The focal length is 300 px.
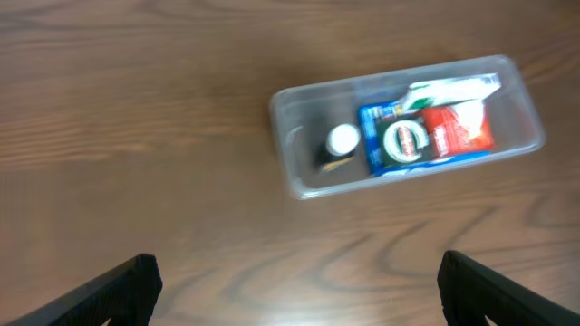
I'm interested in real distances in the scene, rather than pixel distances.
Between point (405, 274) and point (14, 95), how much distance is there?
63.4 cm

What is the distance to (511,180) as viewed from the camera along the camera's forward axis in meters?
0.443

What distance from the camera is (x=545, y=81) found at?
19.22 inches

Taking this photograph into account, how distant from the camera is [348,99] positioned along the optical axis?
0.401 m

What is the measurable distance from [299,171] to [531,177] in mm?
356

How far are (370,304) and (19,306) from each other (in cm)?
45.3

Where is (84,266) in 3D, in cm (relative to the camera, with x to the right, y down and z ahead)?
(-27.7, 13.7, 38.8)

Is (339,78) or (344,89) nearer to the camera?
(344,89)

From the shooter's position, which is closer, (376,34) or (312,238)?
(312,238)

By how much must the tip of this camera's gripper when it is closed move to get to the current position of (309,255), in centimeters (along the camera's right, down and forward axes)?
(2.4, 9.3, 30.9)

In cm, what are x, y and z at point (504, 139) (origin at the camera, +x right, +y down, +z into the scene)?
(29.1, -3.4, 40.1)

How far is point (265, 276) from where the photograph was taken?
395 millimetres

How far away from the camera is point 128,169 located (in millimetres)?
422

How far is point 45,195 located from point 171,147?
18.4cm

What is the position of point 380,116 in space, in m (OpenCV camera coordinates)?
(0.126, -0.068, 0.424)

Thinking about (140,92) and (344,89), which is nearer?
(344,89)

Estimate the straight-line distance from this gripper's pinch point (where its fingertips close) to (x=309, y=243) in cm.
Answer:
32.3

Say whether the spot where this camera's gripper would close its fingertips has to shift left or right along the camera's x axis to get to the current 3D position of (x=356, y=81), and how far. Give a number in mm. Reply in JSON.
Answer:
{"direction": "right", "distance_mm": 79}

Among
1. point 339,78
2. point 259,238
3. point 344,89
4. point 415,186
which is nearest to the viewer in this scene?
point 344,89

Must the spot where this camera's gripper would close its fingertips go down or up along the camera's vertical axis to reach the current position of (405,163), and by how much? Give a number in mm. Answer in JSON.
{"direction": "up", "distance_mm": 34}

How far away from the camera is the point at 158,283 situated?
0.095 m

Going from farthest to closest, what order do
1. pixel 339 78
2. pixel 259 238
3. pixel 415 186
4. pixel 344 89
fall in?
1. pixel 339 78
2. pixel 415 186
3. pixel 259 238
4. pixel 344 89

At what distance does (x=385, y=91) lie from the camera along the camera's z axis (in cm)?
40.3

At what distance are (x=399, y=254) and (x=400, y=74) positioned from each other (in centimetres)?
24.2

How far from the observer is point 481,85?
386 mm

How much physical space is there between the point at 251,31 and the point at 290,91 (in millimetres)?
200

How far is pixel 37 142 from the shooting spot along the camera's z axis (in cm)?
42.7
